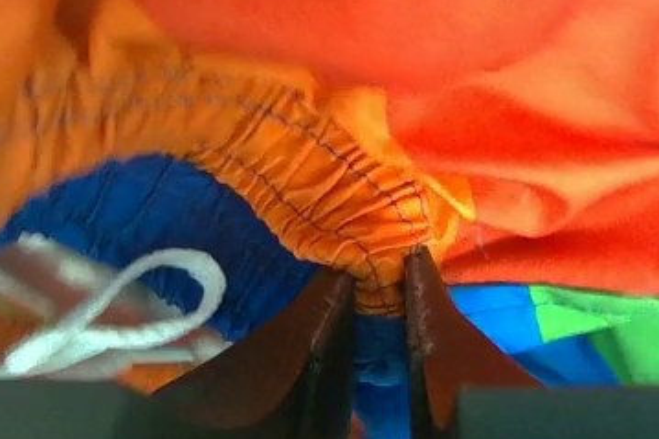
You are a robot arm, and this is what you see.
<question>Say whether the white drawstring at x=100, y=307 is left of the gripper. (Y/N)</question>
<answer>Y.</answer>
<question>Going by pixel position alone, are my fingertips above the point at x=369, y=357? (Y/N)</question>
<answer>Y.</answer>
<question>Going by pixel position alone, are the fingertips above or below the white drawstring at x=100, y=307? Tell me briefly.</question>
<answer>The fingertips appear above the white drawstring at x=100, y=307 in the photo.</answer>
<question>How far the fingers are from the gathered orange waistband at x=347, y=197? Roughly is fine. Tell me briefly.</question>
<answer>2cm from the fingertips.</answer>
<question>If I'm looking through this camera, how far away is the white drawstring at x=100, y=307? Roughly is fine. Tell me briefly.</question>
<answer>13cm or so.</answer>
